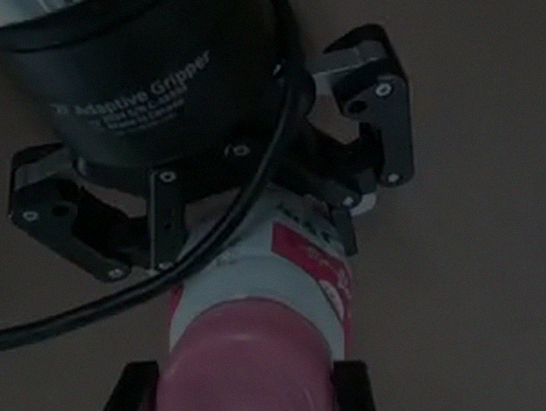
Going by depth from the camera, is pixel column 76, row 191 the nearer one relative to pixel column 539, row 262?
Yes.
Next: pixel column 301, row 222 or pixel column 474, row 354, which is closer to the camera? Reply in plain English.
That would be pixel column 301, row 222.
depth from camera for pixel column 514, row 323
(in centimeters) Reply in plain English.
Maybe 36.1 cm.
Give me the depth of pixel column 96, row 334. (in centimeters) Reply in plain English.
About 36.3 cm.
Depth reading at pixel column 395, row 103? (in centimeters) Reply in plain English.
22.5 cm.
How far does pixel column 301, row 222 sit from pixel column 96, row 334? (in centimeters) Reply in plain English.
My estimate is 18.4 cm.
